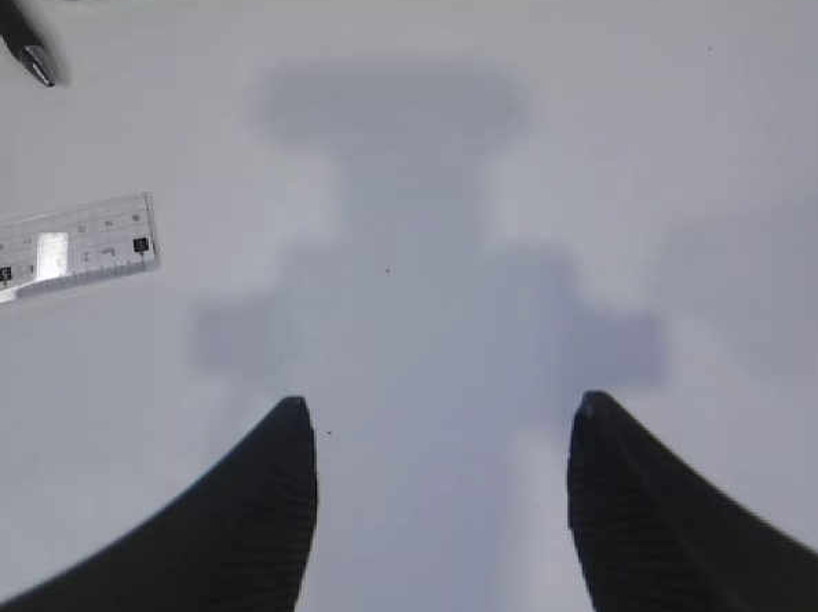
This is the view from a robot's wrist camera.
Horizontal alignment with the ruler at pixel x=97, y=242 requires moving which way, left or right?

left

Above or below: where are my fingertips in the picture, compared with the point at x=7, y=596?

above

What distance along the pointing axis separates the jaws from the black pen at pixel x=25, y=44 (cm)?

17.8

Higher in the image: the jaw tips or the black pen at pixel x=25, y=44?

the black pen at pixel x=25, y=44

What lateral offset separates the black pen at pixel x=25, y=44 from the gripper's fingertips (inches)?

left 6.1

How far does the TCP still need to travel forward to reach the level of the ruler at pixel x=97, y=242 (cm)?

14.0

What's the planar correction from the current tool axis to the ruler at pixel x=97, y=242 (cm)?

left 12.4, down 2.2

